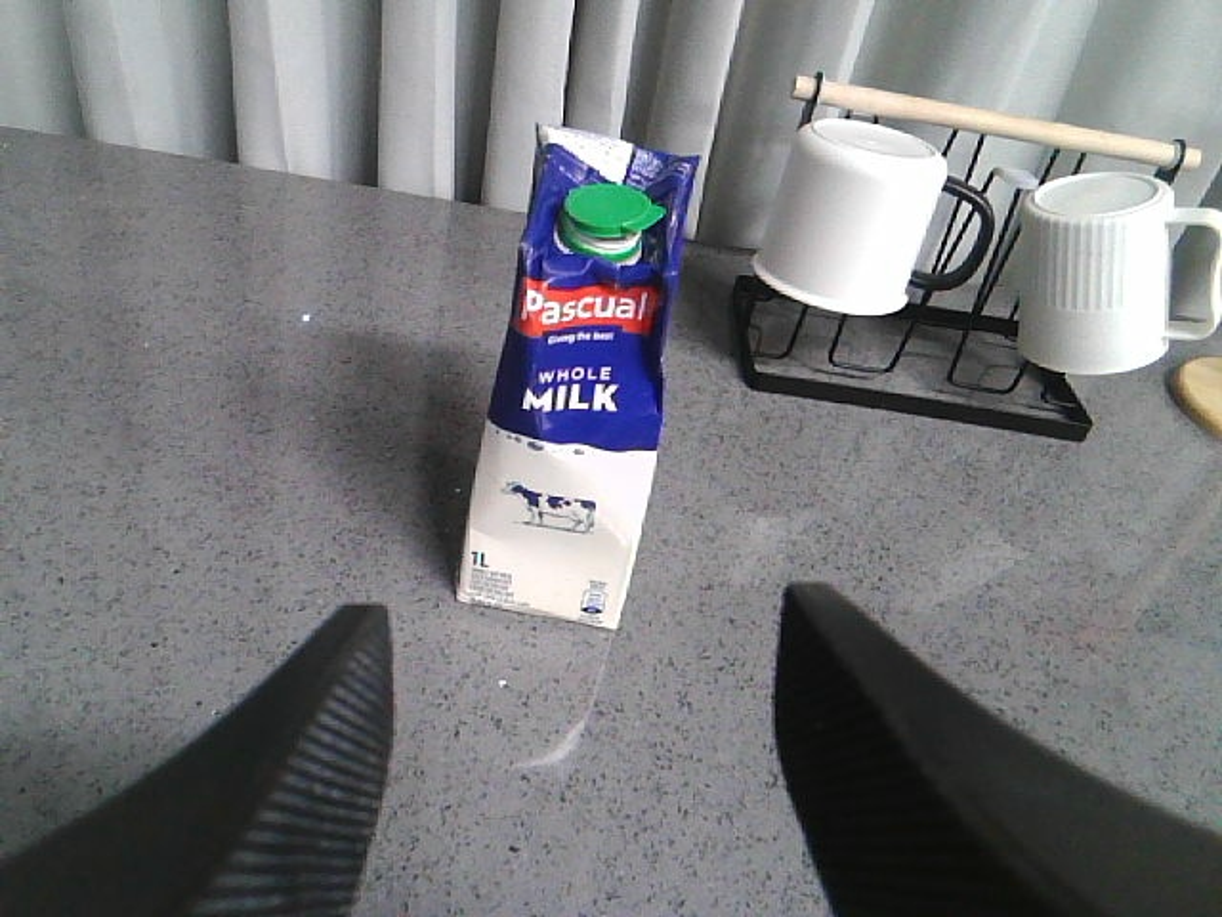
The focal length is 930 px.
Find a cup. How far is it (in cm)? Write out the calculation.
Pixel: (1093, 262)
Opposite edges: (1118, 172), (1118, 371)
Apparent size = 371 − 172 = 199 px
True size ≈ 11.7 cm
Distance = focal length × true size ÷ apparent size = 930 × 11.7 ÷ 199 = 54.7 cm
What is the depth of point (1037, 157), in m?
0.592
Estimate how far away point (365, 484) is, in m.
0.472
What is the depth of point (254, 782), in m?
0.078
